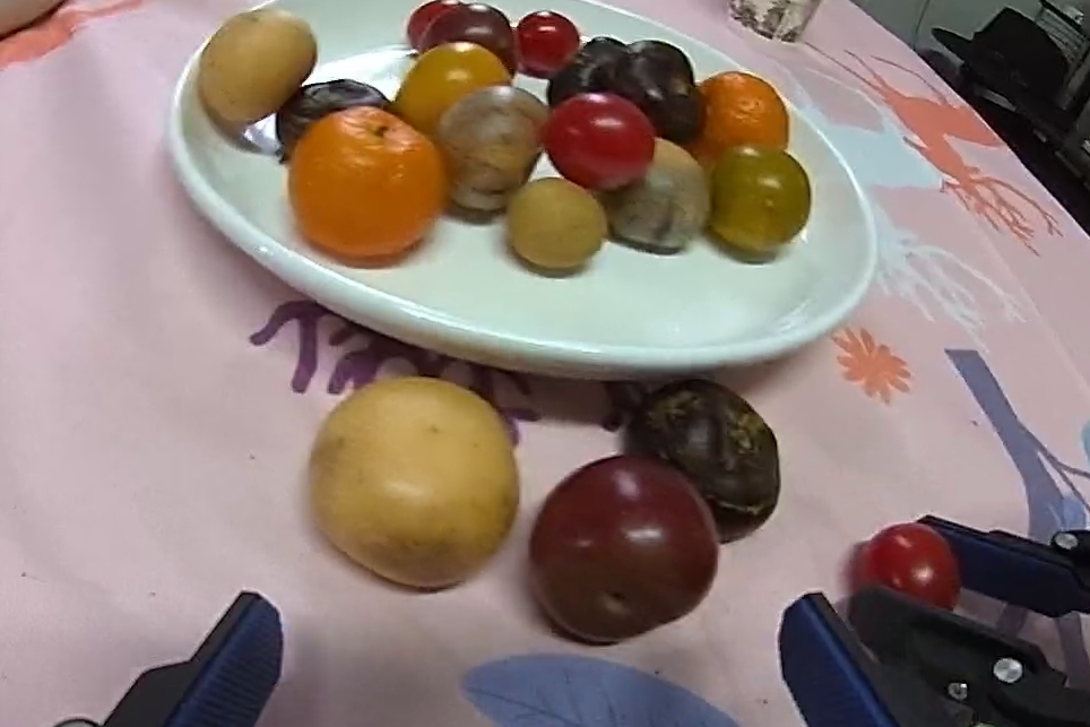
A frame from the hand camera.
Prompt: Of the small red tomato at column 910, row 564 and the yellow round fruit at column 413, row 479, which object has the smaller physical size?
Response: the small red tomato

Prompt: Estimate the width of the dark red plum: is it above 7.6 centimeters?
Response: no

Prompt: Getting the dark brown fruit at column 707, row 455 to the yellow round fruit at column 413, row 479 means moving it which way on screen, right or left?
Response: left

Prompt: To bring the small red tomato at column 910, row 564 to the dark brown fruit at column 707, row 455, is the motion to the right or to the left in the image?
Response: left

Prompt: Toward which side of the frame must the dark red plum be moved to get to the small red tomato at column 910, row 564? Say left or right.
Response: right

